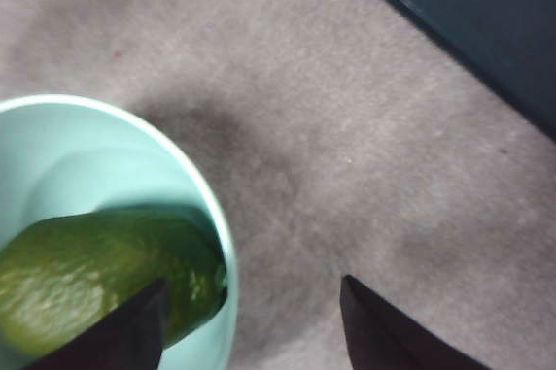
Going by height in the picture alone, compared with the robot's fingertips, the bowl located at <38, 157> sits higher.
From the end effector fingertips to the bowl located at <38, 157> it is 4 inches.
